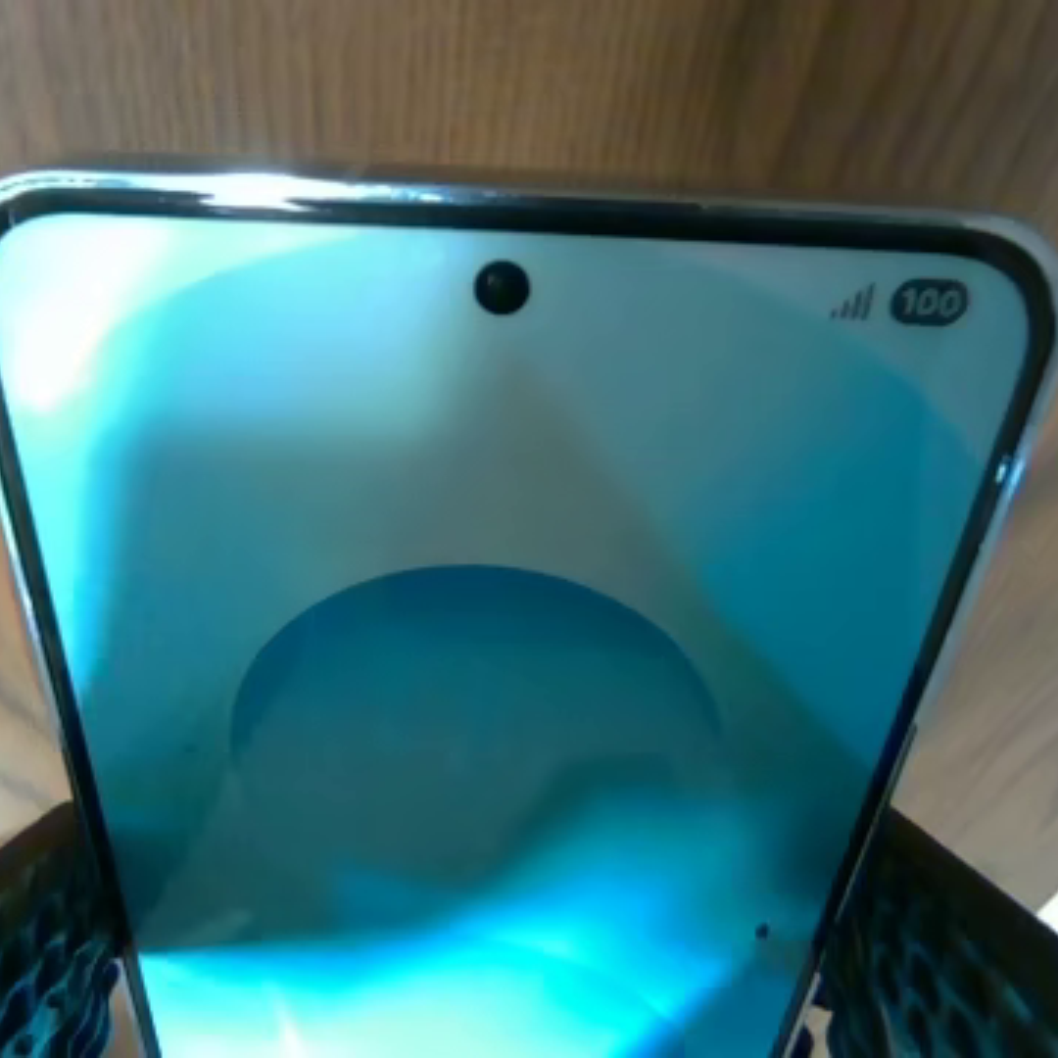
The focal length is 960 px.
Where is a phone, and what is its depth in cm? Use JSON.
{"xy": [504, 480], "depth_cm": 7.1}
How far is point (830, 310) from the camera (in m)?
0.064
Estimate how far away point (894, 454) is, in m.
0.068
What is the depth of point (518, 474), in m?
0.070
